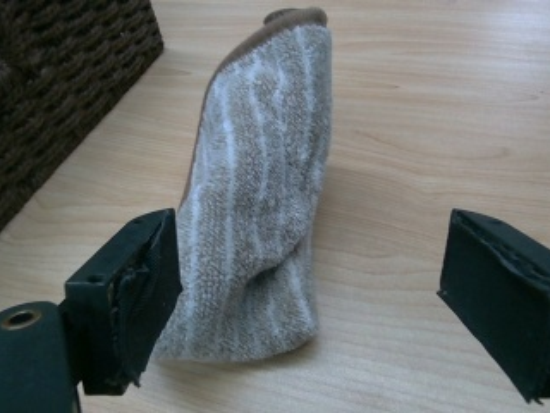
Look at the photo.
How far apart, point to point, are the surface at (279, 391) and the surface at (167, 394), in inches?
2.0 inches
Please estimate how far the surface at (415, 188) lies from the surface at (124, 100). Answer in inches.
9.5 inches
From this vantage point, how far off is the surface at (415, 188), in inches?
9.0 inches
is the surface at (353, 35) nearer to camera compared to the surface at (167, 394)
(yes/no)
no
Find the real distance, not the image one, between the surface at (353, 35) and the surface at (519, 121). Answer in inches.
6.5 inches
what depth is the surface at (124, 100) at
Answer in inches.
12.3 inches
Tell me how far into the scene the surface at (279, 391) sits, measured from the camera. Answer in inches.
6.6 inches
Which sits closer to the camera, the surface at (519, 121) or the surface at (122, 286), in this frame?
the surface at (122, 286)
